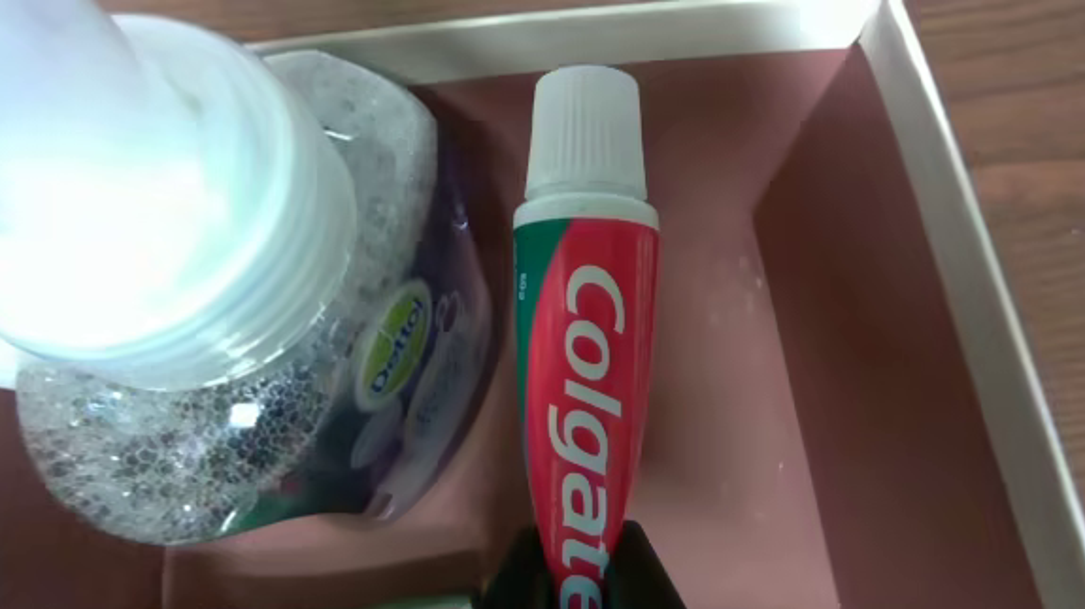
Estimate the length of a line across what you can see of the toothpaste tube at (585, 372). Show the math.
True size ≈ 1.8 cm
Edge pixels: (519, 372), (648, 372)
Size in pixels = 648 - 519 = 129 px
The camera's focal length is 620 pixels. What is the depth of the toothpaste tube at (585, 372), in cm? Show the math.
Distance from the camera = focal length × true size / size in pixels = 620 × 1.8 / 129 = 8.7 cm
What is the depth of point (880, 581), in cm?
14.5
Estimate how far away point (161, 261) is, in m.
0.06
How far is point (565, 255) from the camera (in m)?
0.08
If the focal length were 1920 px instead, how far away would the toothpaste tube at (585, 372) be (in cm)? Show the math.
Distance from the camera = focal length × true size / size in pixels = 1920 × 1.8 / 129 = 26.8 cm
